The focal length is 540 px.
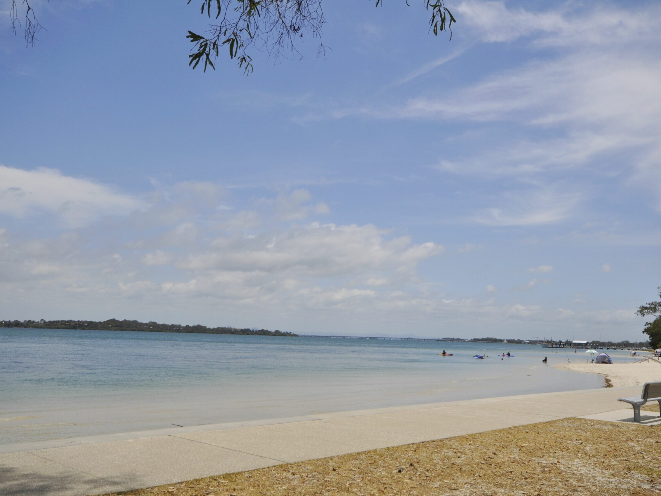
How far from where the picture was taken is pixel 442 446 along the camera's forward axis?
7.96 metres

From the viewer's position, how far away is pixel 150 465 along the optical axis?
6.34 meters

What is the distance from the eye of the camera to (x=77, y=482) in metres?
5.52

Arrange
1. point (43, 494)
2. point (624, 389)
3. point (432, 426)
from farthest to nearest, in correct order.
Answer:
point (624, 389) → point (432, 426) → point (43, 494)

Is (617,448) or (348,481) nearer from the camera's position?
(348,481)

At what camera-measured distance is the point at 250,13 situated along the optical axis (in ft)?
17.4

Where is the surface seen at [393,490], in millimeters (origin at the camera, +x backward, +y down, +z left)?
(-5591, 2540, -662)

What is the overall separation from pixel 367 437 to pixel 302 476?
9.02 feet

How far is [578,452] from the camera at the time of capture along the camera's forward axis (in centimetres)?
778

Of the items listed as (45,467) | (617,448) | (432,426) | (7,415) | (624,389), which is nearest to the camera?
(45,467)

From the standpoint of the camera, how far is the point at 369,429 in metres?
9.39

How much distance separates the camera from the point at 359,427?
9.64 m

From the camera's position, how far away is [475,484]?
5931 millimetres

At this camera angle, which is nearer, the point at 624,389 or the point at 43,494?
the point at 43,494

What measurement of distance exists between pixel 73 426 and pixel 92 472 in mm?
8258

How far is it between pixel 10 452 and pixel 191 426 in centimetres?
424

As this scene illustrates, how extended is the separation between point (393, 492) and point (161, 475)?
255cm

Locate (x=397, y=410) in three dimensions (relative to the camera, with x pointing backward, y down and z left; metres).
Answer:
(-12.10, 3.68, -1.53)

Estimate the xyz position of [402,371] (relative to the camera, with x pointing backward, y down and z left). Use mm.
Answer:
(-39984, 9223, -5369)

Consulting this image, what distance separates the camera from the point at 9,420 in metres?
13.9

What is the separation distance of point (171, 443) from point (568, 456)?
563cm

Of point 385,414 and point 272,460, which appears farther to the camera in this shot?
point 385,414

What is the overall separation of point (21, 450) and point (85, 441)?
0.88m
